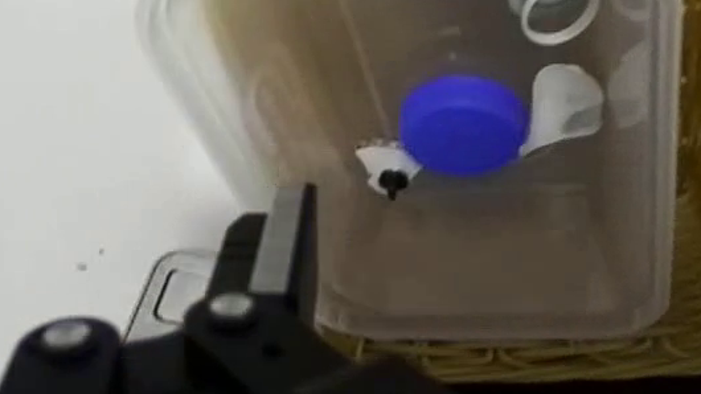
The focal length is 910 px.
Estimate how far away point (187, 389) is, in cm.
11.7
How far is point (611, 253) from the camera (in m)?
0.302
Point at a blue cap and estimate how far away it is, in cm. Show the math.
Pixel: (464, 114)
Opposite edges: (401, 125), (527, 125)
Size in pixels = 527 - 401 = 126 px
Real size: about 3.9 cm
Distance = focal length * real size / size in pixels = 910 * 3.9 / 126 = 28.2 cm
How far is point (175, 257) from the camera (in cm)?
39.4
